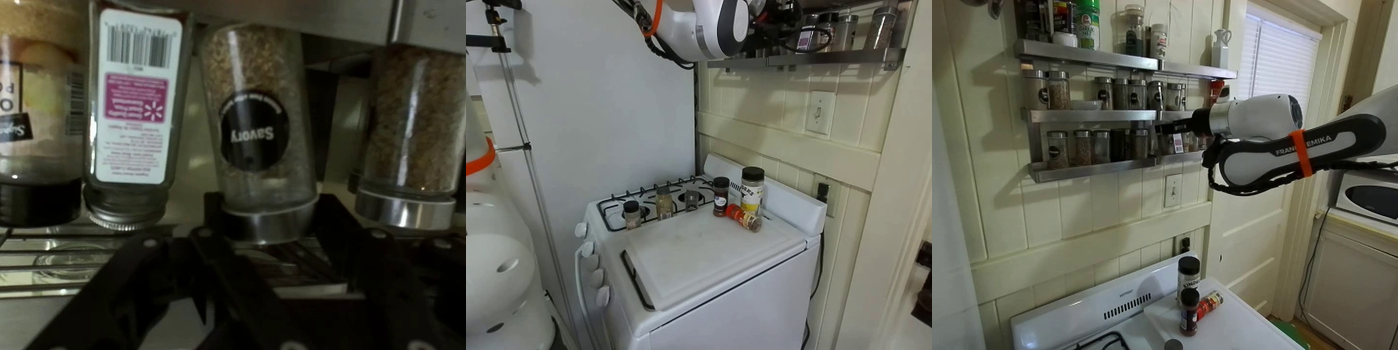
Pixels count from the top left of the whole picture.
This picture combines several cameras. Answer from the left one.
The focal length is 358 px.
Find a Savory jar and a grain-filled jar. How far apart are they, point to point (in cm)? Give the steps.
Savory jar: at (256, 122), depth ~ 14.2 cm
Grain-filled jar: at (421, 122), depth ~ 15.8 cm
Difference across the image ~ 7.6 cm
Depth difference = 15.8 - 14.2 = 1.6 cm
Straight-line distance = sqrt(difference across the image**2 + depth difference**2) = sqrt(7.6**2 + 1.6**2) = 7.8 cm
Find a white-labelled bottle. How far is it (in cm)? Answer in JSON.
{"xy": [134, 98], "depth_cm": 14.4}
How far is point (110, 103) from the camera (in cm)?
14.3
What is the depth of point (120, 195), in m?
0.163
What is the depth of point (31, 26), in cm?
13.8
